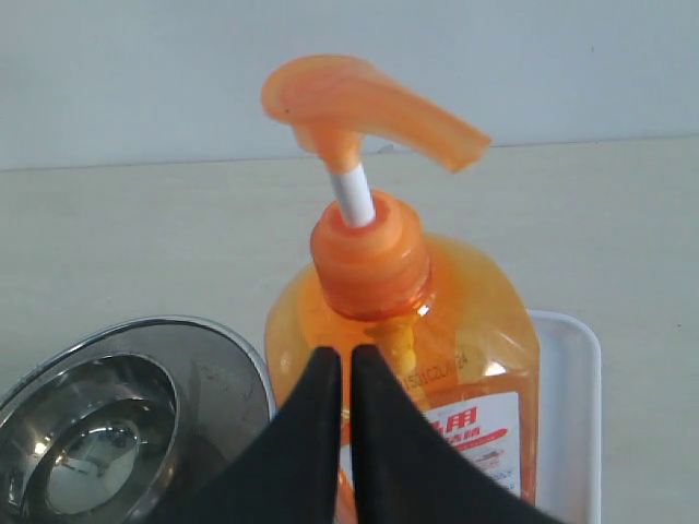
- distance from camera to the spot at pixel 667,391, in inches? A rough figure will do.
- Approx. 14 in.
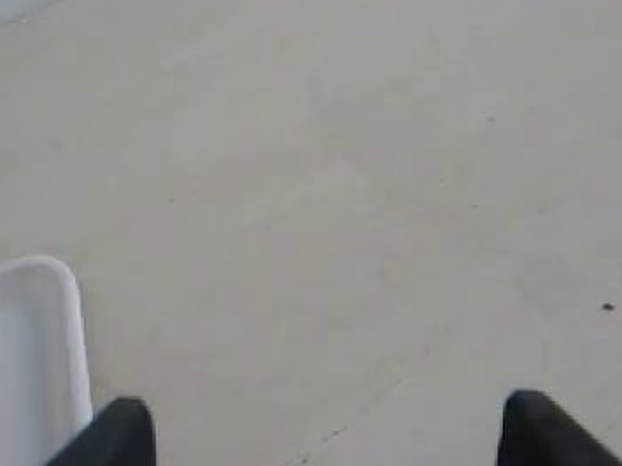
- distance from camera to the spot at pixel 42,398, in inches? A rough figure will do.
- Approx. 14 in.
